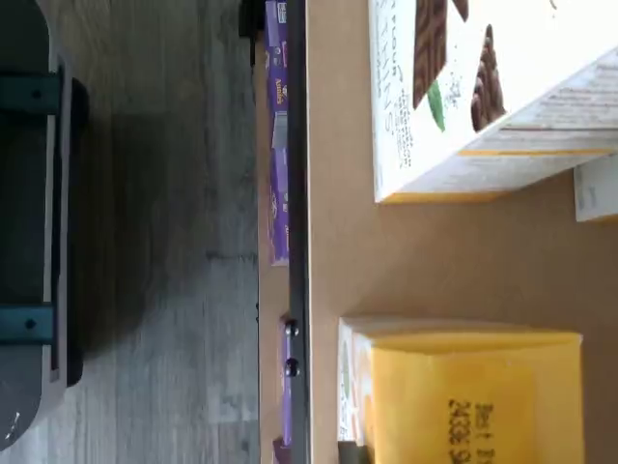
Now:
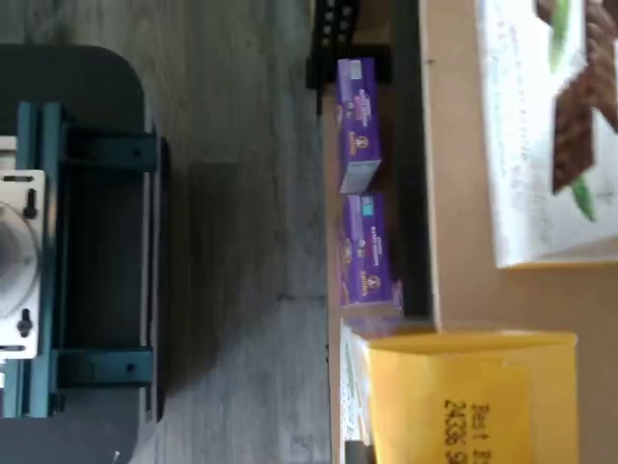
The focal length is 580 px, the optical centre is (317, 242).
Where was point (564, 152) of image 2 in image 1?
[423, 55]
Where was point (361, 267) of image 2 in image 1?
[286, 222]
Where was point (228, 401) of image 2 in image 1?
[154, 362]
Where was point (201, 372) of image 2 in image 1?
[125, 332]
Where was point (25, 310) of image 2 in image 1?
out of view
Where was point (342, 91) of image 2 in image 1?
[269, 35]
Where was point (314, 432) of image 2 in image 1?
[243, 392]
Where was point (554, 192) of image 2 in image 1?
[415, 105]
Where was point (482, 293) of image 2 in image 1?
[359, 229]
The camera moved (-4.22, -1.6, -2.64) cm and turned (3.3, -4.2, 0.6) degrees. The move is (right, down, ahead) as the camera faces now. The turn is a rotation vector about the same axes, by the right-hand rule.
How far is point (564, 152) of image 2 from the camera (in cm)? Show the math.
Match in image 1: (423, 55)
Lens distortion: small
Without the rotation = (423, 55) rotated by (-3.3, 4.2, -0.6) degrees = (464, 87)
Shift in x = 464 − 564 = -100 px
Pixels from centre = 464 − 317 = 147 px
Depth = (focal length × move right − pixels from centre × move ahead) ÷ shift = (580 × (-4.22) − 147 × (-2.64)) ÷ (-100) = (-2447.6 − (-388.08)) ÷ (-100) = -2059.52 ÷ (-100) = 20.6 cm
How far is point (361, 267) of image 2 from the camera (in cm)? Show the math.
Match in image 1: (286, 222)
Lens distortion: small
Without the rotation = (286, 222) rotated by (-3.3, 4.2, -0.6) degrees = (329, 256)
Shift in x = 329 − 361 = -32 px
Pixels from centre = 329 − 317 = 12 px
Depth = (focal length × move right − pixels from centre × move ahead) ÷ shift = (580 × (-4.22) − 12 × (-2.64)) ÷ (-32) = (-2447.6 − (-31.68)) ÷ (-32) = -2415.92 ÷ (-32) = 75.5 cm
